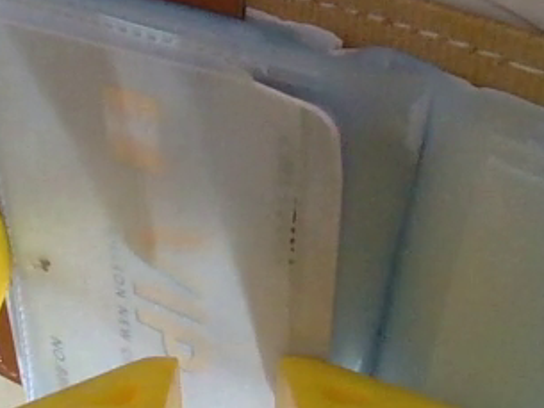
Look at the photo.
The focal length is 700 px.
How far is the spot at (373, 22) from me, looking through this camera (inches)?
It's roughly 2.9 in from the lens.
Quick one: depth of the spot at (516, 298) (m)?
Depth: 0.077 m.
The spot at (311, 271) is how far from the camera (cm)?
I'd estimate 8.6 cm.
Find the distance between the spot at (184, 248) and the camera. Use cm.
Somewhere near 9.5 cm.
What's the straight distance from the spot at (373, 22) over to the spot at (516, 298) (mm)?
That's roughly 33 mm.
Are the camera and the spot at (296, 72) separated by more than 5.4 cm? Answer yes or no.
yes
